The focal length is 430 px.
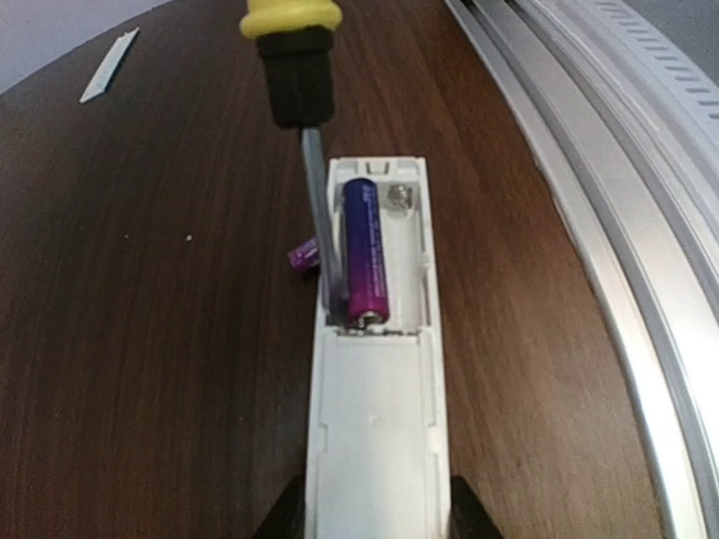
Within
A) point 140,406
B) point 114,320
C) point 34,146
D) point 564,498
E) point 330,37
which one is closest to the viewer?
point 330,37

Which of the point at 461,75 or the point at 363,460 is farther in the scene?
the point at 461,75

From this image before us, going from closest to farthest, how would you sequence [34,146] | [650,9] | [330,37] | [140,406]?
[330,37] → [140,406] → [650,9] → [34,146]

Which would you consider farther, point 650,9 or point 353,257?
point 650,9

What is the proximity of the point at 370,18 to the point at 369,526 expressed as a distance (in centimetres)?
30.0

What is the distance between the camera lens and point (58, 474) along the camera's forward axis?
0.132 metres

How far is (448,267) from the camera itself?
5.74 inches

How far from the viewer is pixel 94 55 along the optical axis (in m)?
0.409

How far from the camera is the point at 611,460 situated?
0.099 m

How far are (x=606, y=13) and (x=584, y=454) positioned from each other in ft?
0.889

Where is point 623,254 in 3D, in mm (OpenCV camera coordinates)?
(92, -5, 132)

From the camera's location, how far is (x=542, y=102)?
184mm

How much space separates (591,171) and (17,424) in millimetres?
276

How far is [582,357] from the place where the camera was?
0.118 meters

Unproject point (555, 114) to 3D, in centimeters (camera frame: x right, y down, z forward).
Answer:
(8.9, -7.1, 17.6)

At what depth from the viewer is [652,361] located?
0.110 m

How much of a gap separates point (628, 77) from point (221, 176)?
0.215m

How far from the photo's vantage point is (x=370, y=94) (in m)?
0.213

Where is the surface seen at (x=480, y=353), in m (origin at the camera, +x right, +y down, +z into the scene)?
(0.037, 0.026, 0.126)

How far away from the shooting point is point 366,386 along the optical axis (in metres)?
0.089

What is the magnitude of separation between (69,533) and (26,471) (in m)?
0.040

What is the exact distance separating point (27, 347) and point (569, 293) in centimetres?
24.2

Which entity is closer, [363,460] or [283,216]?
[363,460]
